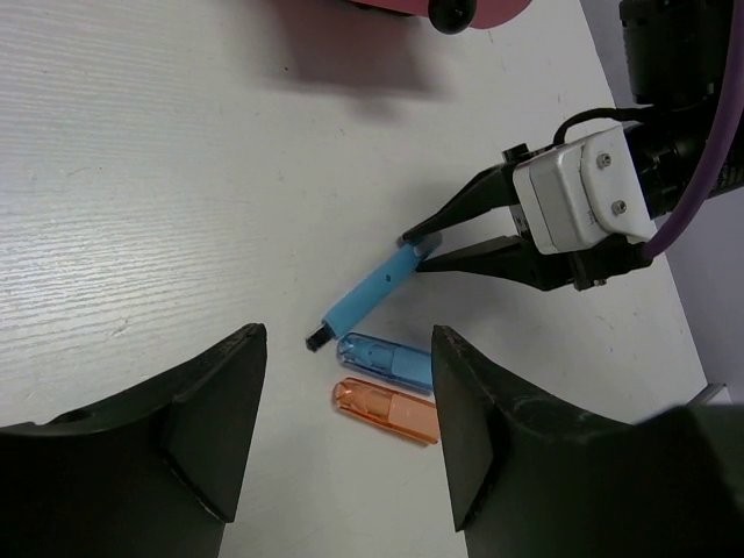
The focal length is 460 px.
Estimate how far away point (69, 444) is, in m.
0.052
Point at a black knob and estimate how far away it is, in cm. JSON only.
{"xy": [448, 18], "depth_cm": 28.6}
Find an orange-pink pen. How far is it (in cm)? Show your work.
Location: (396, 412)
Opposite edges: (381, 427), (393, 391)
Size in the image = √((393 − 381)² + (427 − 391)²) = 38 px
Physical size ≈ 2.4 cm
Distance from the camera = focal length × physical size / size in the image = 460 × 2.4 / 38 = 29.1 cm
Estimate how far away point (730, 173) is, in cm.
24.7
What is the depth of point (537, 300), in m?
0.431
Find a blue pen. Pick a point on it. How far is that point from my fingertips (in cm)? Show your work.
Where the fingertips would meet: at (346, 334), depth ≈ 14.9 cm
Blue pen: at (396, 363), depth ≈ 30.3 cm
Forward = object depth − fingertip depth = 30.3 − 14.9 = 15.4 cm
Right of the fingertips ≈ 2.8 cm
Down from the fingertips ≈ 3.6 cm
Total distance = √(forward² + right² + down²) = √(15.4² + 2.8² + 3.6²) = 16.1 cm
